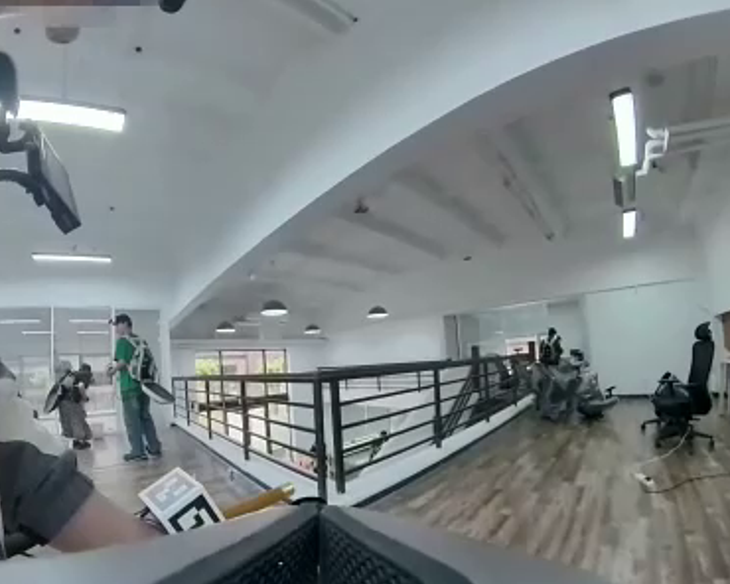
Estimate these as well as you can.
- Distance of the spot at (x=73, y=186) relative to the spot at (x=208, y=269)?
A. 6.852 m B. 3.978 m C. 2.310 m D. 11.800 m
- C
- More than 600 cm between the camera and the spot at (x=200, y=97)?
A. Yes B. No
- B
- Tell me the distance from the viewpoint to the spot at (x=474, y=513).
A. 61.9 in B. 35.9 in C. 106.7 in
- A
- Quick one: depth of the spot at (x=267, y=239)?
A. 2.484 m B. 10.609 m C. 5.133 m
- A
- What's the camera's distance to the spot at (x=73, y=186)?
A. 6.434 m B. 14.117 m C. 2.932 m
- C
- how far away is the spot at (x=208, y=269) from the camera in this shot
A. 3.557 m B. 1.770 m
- A
